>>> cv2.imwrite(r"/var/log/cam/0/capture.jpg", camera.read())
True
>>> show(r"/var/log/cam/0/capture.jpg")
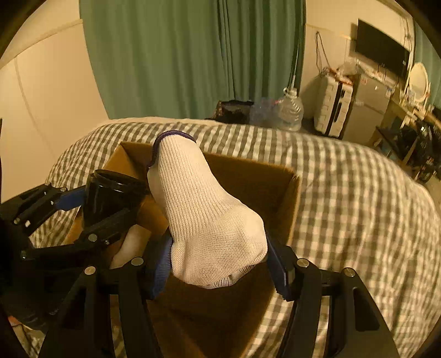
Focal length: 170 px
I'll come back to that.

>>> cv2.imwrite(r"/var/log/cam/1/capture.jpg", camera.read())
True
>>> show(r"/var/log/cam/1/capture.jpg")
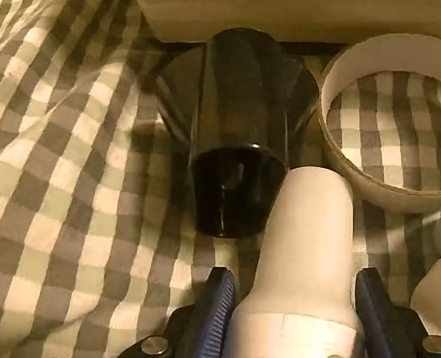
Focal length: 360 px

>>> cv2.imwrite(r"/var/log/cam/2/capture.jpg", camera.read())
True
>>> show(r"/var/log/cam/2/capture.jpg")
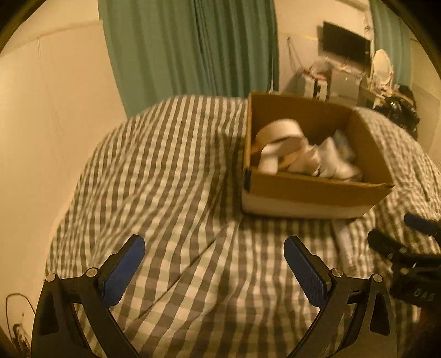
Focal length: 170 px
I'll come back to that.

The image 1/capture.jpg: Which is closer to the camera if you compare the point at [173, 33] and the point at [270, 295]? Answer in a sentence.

It looks like the point at [270, 295] is nearer.

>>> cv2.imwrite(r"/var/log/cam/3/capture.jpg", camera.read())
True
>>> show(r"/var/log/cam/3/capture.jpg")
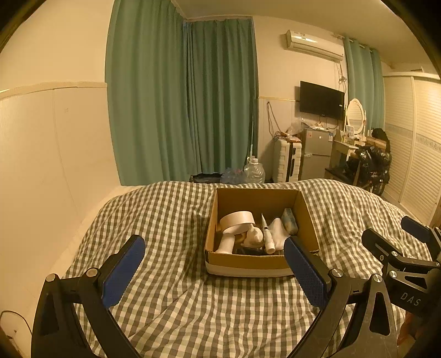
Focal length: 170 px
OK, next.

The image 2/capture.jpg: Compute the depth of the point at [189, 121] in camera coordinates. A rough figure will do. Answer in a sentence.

Its depth is about 0.32 m.

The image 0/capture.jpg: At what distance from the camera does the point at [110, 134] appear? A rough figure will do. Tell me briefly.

0.31 m, roughly.

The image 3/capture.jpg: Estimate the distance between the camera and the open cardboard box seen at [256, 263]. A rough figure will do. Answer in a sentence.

I'd say 0.29 m.

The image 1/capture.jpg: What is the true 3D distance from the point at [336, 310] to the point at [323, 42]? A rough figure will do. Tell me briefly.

approx 0.13 m

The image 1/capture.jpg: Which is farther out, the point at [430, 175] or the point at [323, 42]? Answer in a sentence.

It's the point at [323, 42].

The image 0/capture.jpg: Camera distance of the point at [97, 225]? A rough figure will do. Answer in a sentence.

I'd estimate 0.09 m.

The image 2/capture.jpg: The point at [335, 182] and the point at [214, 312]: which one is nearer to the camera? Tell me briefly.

Should be the point at [214, 312].

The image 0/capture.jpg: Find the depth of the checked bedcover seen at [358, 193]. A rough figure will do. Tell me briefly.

Roughly 0.18 m from the viewpoint.

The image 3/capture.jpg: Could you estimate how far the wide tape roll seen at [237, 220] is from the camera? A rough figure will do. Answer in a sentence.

I'd say 0.40 m.

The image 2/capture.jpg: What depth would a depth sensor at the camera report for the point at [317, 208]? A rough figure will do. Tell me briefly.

About 0.19 m from the camera.

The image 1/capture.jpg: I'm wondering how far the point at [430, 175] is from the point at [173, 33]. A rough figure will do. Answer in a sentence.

I'd say 0.14 m.

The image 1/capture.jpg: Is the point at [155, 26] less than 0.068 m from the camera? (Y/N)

N

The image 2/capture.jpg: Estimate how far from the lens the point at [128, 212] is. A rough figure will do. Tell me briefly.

Looks like 0.20 m.

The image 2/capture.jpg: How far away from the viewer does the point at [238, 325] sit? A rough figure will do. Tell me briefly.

Estimated at 0.12 m.

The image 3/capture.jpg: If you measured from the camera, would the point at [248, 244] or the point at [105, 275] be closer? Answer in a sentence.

The nearer one is the point at [105, 275].

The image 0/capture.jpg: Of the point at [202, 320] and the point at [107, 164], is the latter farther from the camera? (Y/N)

Y

